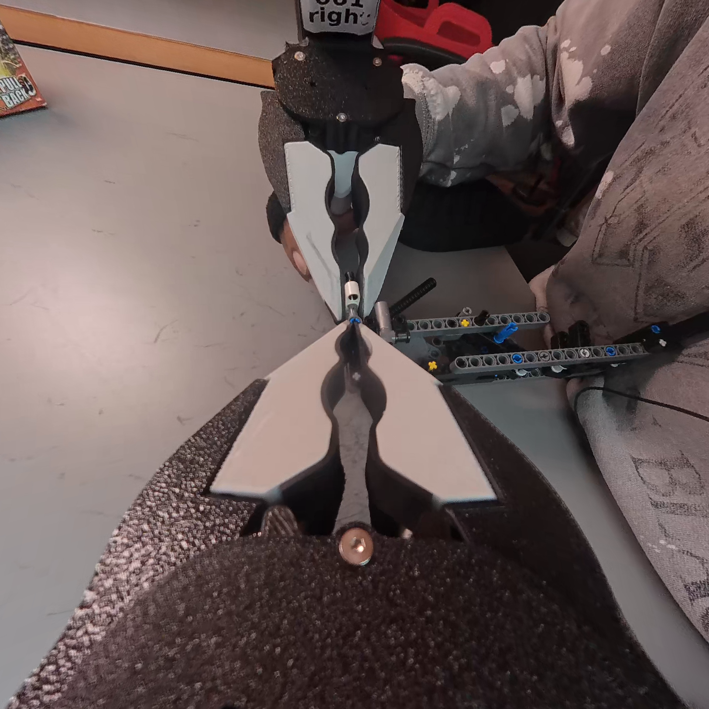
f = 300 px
d(the spot at pixel (x=560, y=98), the spot at pixel (x=536, y=524)) (centimeters) ... 35.8
camera-to-spot at pixel (x=536, y=524) distance (centimeters) ... 5.9
the spot at pixel (x=560, y=98) depth estimate (centimeters) ... 26.0
the spot at pixel (x=26, y=488) distance from lens (centimeters) ... 14.1
